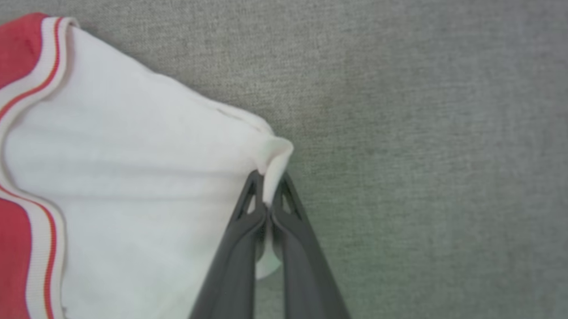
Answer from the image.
1. Need depth of the spot at pixel 94,59 from the camera.
11.2 cm
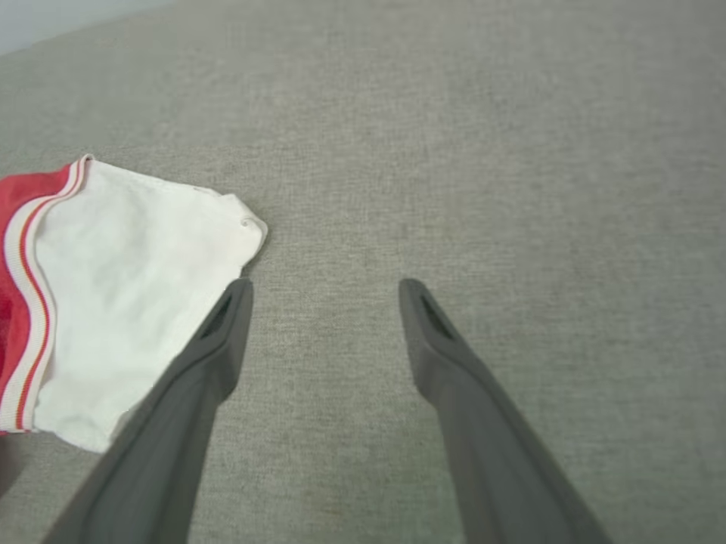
2. Need depth of the spot at pixel 379,196 from the camera.
17.9 cm
